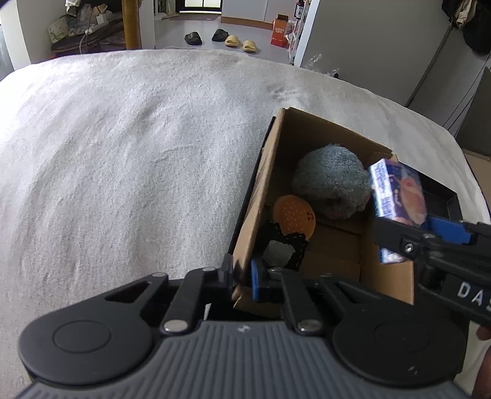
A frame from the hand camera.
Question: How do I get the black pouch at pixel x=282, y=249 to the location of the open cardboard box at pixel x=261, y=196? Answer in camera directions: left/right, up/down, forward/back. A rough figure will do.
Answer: 0.02 meters left, 0.04 meters up and 0.05 meters back.

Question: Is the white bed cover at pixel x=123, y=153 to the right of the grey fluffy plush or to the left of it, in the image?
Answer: Left.

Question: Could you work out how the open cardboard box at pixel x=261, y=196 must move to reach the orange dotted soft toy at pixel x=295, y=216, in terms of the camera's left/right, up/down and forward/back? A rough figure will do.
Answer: 0.04 meters right, 0.02 meters down and 0.06 meters forward.

